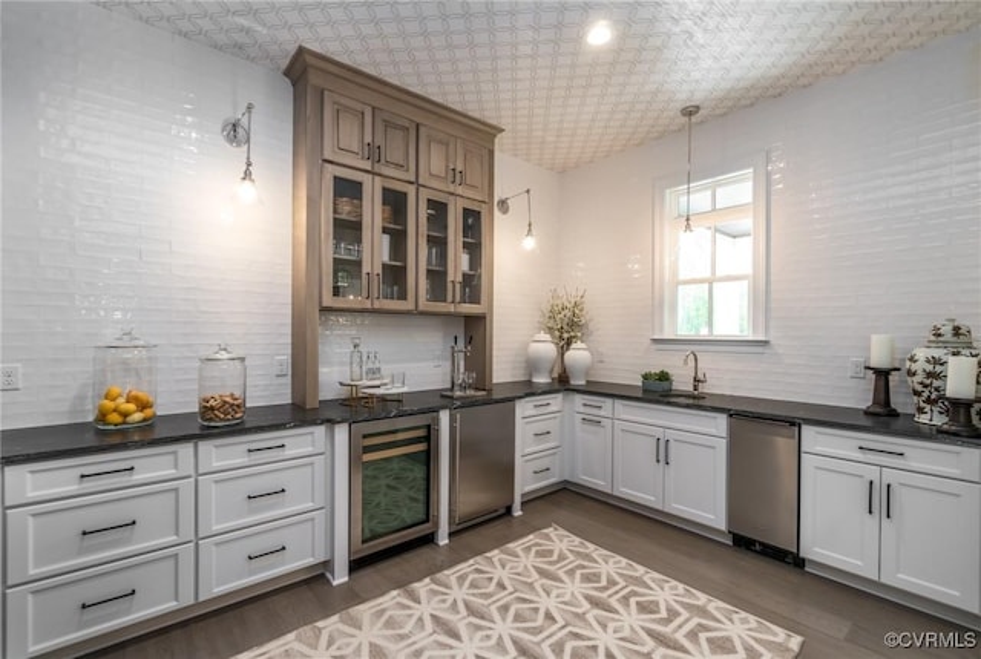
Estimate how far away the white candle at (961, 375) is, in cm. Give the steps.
Edges: (962, 355), (962, 399)
Actual size ~ 20.5 cm
Size in pixels = 399 - 355 = 44 px
Focal length ~ 450 px
Depth = focal length * actual size / size in pixels = 450 * 20.5 / 44 = 209.7 cm
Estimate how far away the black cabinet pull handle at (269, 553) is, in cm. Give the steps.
Edges: (247, 559), (286, 547)
Actual size ~ 20.3 cm
Size in pixels = sqrt((286 - 247)**2 + (559 - 547)**2) = 41 px
Depth = focal length * actual size / size in pixels = 450 * 20.3 / 41 = 222.8 cm
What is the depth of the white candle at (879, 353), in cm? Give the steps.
Edges: (881, 333), (881, 368)
Actual size ~ 19.5 cm
Size in pixels = 368 - 333 = 35 px
Depth = focal length * actual size / size in pixels = 450 * 19.5 / 35 = 250.7 cm
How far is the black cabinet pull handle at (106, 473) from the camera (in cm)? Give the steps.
Edges: (79, 477), (134, 468)
Actual size ~ 23.0 cm
Size in pixels = sqrt((134 - 79)**2 + (477 - 468)**2) = 56 px
Depth = focal length * actual size / size in pixels = 450 * 23.0 / 56 = 184.8 cm
